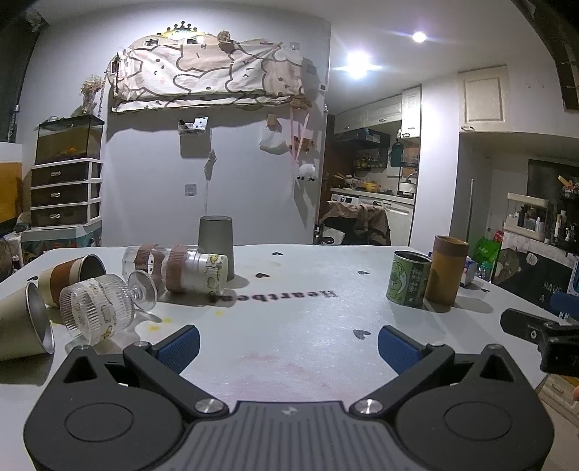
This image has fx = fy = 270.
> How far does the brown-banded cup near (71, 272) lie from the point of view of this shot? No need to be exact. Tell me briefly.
Looks like 28 cm.
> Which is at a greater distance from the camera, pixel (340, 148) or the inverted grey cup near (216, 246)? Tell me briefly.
Looks like pixel (340, 148).
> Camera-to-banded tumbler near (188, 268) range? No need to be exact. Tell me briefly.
Depth: 39 cm.
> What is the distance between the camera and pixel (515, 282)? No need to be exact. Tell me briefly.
Estimated at 120 cm.
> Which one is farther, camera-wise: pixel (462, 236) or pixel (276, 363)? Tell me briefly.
Pixel (462, 236) is the farther one.
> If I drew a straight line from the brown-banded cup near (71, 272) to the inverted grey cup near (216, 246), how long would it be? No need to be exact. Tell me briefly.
They're about 26 cm apart.
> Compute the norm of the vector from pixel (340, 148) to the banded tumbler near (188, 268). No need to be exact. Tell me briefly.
About 360 cm, straight-line.
